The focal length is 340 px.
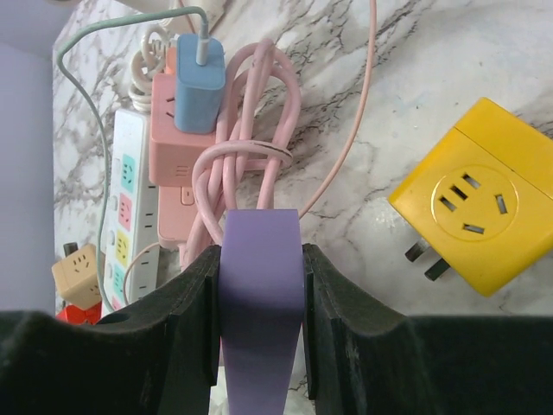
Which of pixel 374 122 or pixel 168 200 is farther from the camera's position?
pixel 168 200

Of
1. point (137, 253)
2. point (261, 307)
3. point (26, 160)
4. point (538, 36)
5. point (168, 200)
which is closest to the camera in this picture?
point (261, 307)

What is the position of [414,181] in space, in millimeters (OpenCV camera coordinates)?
(61, -13, 152)

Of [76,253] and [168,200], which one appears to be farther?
[76,253]

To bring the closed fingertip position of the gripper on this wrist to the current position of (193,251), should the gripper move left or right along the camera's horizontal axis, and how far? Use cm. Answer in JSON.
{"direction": "left", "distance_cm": 4.9}

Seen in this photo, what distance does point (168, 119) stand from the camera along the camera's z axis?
223mm

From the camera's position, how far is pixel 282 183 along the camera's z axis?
28.1 centimetres

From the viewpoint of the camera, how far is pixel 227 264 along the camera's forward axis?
0.121 metres

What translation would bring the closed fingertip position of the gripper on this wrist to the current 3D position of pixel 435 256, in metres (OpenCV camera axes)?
(0.099, 0.008, 0.051)

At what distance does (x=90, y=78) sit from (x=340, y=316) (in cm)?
66.8

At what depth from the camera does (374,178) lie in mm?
228

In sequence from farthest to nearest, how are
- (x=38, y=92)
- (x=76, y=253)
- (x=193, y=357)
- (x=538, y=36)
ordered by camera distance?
(x=38, y=92)
(x=76, y=253)
(x=538, y=36)
(x=193, y=357)

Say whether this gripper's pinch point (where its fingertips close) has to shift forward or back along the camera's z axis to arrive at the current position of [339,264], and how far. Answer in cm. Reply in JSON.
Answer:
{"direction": "forward", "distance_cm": 9.4}

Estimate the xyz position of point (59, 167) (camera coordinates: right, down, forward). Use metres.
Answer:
(-0.443, -0.085, 0.677)

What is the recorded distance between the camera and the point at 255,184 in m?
0.300

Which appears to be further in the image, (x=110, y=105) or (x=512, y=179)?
(x=110, y=105)

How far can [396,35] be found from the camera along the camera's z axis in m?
0.222

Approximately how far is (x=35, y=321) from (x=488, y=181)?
0.147 metres

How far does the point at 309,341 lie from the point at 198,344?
41 mm

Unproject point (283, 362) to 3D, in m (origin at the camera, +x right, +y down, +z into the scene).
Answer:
(0.002, 0.065, 0.144)

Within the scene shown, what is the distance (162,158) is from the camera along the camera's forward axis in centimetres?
22.8

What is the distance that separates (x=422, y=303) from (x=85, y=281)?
391 mm

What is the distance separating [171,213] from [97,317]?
30.2 centimetres

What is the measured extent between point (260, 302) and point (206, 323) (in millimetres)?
23

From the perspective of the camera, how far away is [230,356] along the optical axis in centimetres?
13.8

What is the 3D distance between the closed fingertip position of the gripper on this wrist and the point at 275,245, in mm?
23

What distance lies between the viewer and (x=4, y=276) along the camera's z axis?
2.128ft
